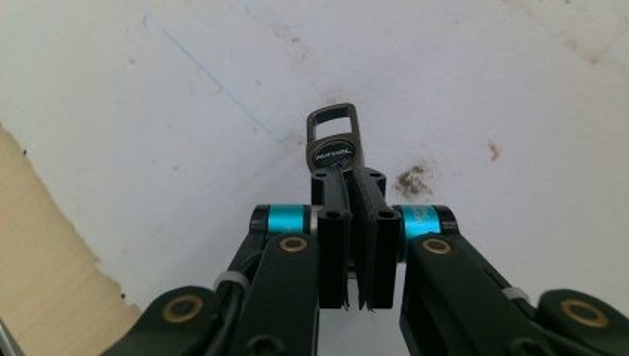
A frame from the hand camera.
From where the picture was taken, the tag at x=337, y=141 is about 15.4 centimetres away.
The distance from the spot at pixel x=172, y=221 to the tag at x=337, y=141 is 12.4 centimetres.
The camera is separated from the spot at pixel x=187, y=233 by 20.5 centimetres.
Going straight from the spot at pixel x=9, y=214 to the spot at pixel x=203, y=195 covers 13.7 centimetres.
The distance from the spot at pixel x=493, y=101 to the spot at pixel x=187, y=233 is 21.4 centimetres.
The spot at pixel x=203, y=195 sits 20.9 centimetres from the camera.
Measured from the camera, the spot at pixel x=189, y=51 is 23.1 centimetres away.
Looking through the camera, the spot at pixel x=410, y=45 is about 22.0 centimetres away.
